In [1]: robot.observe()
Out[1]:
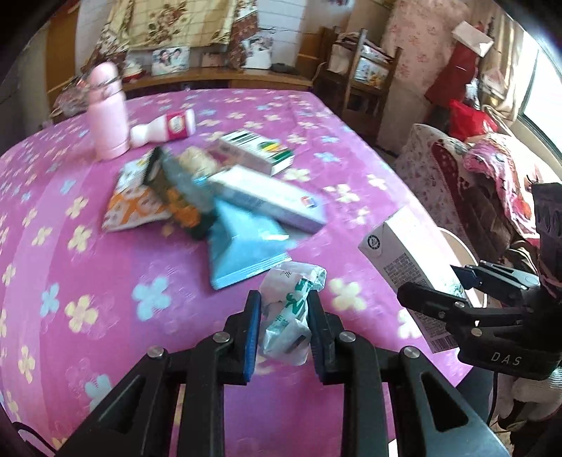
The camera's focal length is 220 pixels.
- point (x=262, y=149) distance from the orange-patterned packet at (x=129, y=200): 18.1cm
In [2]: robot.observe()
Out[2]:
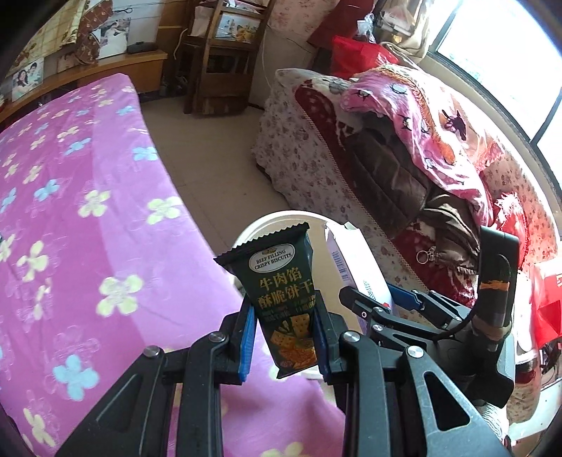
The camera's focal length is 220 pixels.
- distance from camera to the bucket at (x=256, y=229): 31.8cm
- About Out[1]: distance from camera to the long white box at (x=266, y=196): 20.2cm
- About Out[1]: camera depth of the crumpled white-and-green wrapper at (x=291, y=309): 10.2cm
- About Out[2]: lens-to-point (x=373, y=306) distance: 15.6cm
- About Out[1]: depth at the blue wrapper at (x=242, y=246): 18.0cm
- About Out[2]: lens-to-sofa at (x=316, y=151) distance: 63.4cm
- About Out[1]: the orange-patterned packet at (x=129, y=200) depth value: 18.7cm
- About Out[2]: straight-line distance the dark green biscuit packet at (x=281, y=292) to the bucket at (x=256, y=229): 22.2cm
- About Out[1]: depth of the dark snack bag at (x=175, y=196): 16.8cm
